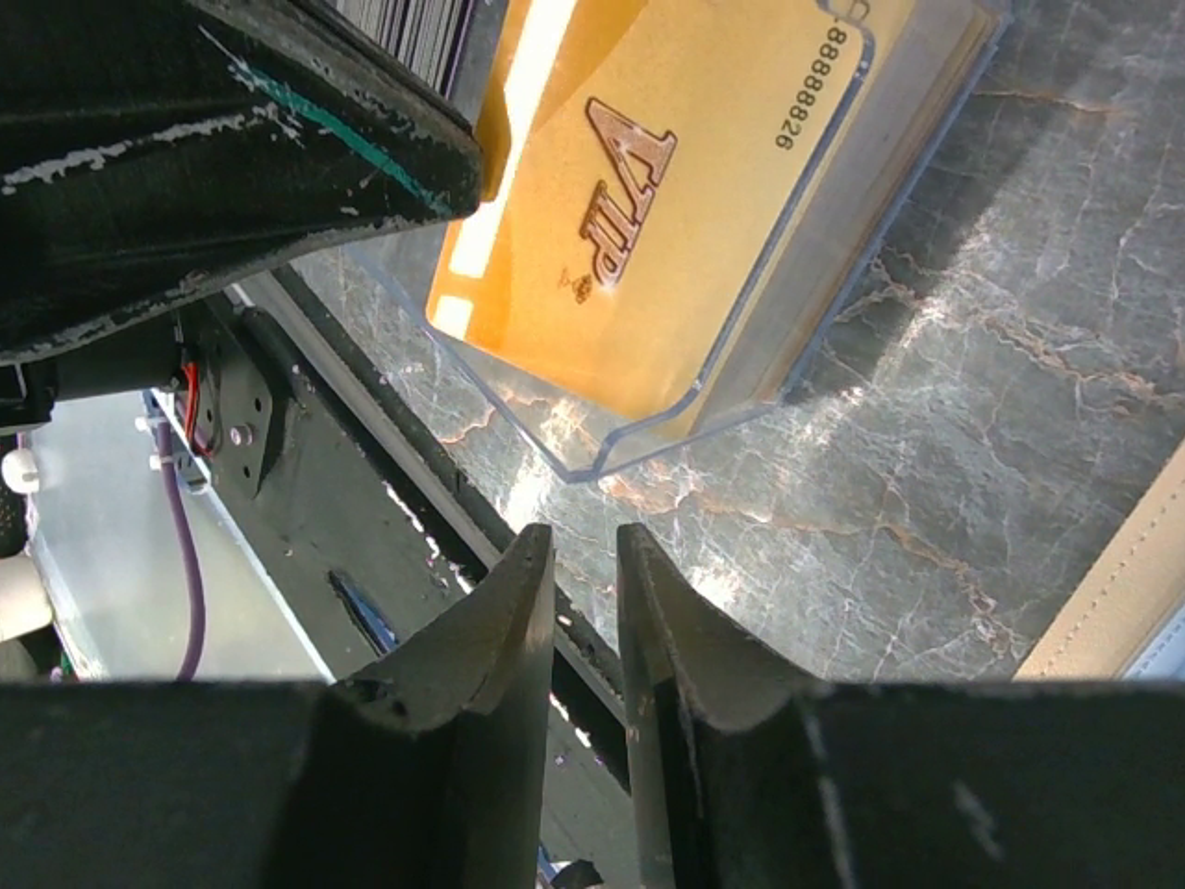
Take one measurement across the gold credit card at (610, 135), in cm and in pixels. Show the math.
Actual span ≈ 5.3 cm
Edge pixels: (491, 80), (788, 219)
Span in the image = √((788 - 491)² + (219 - 80)²) = 328 px
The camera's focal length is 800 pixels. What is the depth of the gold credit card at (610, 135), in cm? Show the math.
Depth = focal length · actual span / span in the image = 800 · 5.3 / 328 = 12.9 cm
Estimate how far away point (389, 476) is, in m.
0.30
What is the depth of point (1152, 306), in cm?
12.8
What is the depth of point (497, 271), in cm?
14.6
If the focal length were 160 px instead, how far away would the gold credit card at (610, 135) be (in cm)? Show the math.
Depth = focal length · actual span / span in the image = 160 · 5.3 / 328 = 2.6 cm
